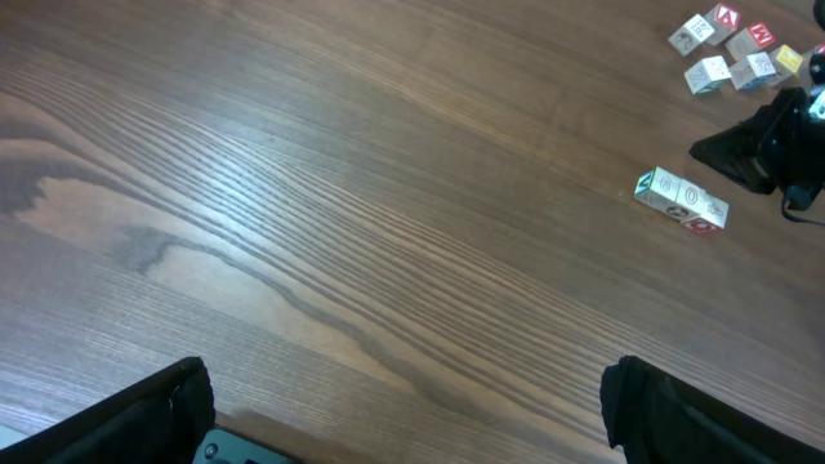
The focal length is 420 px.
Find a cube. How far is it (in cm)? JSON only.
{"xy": [709, 72], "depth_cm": 48.7}
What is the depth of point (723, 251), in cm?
46.3
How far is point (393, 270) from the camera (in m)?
0.40
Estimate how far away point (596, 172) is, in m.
0.46
